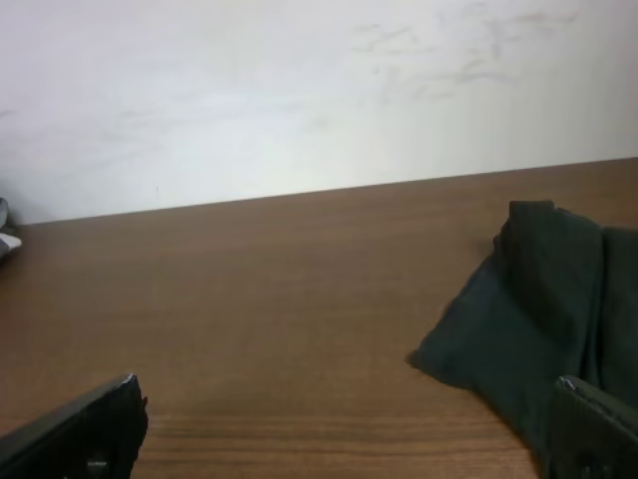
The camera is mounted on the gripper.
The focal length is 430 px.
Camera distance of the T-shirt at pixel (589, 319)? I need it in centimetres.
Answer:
30.0 centimetres
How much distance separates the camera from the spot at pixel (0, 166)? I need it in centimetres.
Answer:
67.3 centimetres
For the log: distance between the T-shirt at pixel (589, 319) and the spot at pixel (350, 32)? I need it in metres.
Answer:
0.410 metres
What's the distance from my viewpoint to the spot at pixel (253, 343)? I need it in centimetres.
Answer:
37.4 centimetres
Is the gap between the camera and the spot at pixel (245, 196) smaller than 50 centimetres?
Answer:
no
